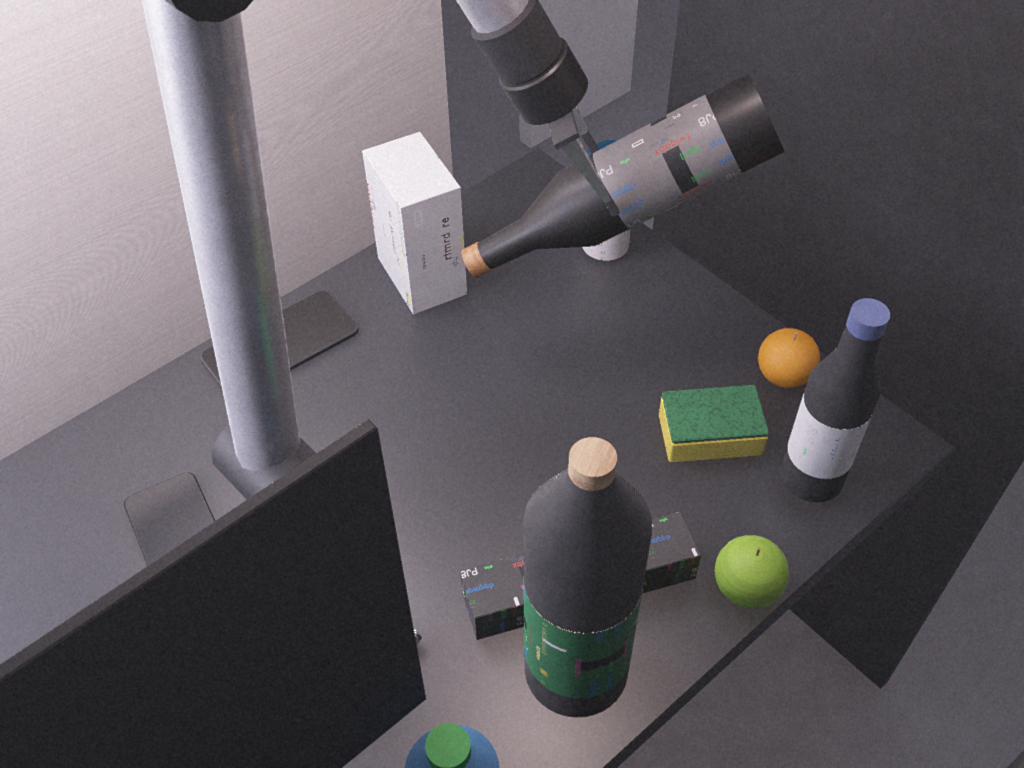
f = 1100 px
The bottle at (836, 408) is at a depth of 92.6 cm.
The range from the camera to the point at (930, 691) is 190.2 cm.
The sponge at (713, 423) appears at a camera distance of 104.6 cm.
